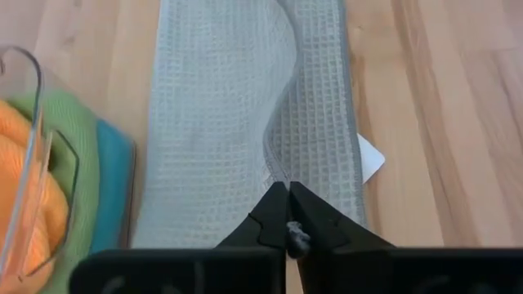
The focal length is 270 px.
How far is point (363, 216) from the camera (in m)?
0.197
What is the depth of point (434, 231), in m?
0.191
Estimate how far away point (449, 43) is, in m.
0.230
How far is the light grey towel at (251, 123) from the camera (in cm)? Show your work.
True span ~ 18.0 cm
Edges: (149, 123), (353, 123)
Apparent span = 353 - 149 = 204 px
Depth = focal length * true span / apparent span = 270 * 18.0 / 204 = 23.8 cm
